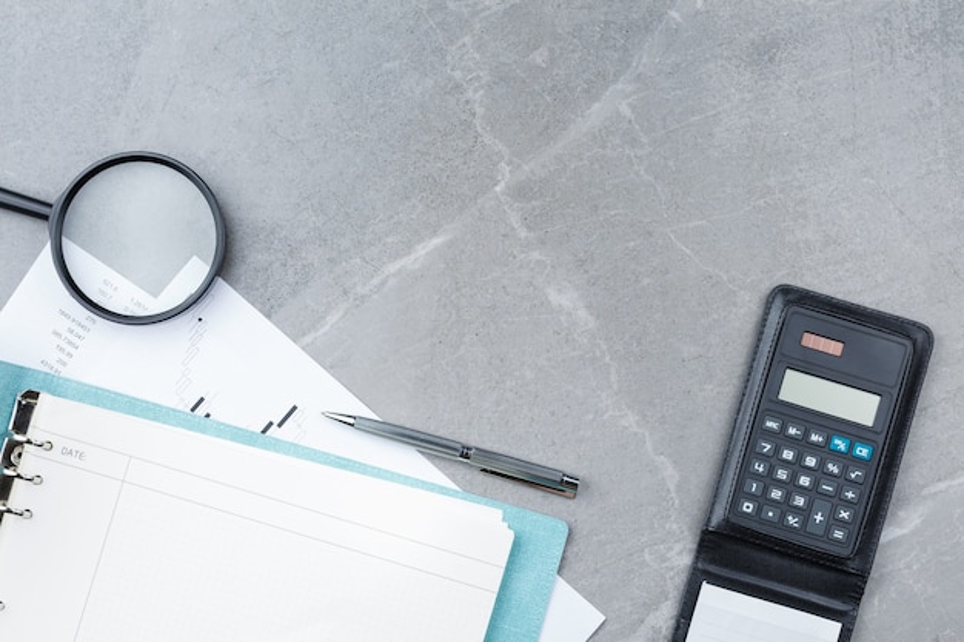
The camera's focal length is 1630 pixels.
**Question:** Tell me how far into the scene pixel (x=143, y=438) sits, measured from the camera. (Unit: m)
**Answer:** About 0.859 meters from the camera.

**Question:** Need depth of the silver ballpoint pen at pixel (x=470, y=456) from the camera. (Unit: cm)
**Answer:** Depth: 86.2 centimeters.

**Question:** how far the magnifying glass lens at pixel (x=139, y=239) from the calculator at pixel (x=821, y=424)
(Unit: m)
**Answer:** roughly 0.371 meters

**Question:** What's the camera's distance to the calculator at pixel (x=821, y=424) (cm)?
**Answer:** 85.6 centimeters.

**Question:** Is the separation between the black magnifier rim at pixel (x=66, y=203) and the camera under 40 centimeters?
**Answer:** No

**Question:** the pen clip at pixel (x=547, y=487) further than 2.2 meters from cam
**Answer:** No

